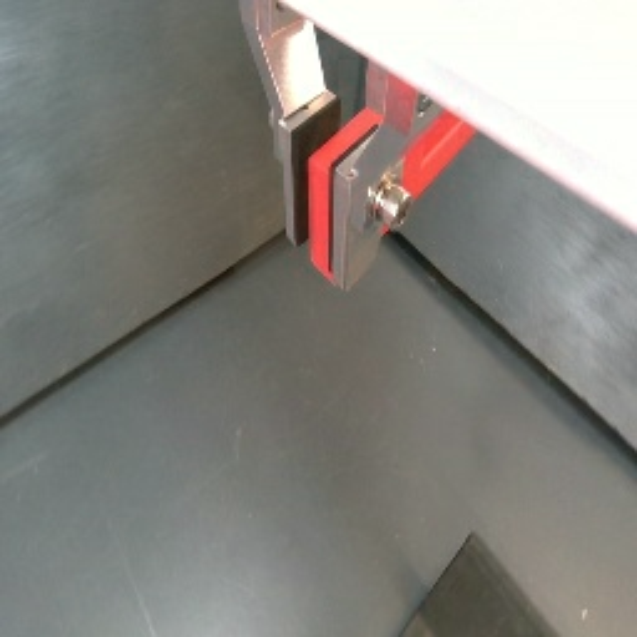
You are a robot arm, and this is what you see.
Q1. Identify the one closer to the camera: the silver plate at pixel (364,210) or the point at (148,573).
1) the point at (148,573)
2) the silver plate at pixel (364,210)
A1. 2)

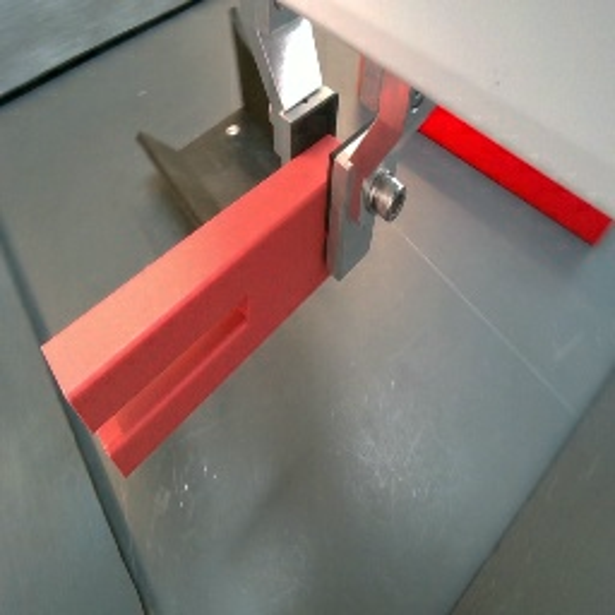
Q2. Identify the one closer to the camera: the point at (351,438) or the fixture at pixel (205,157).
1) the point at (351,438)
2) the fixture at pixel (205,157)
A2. 1)

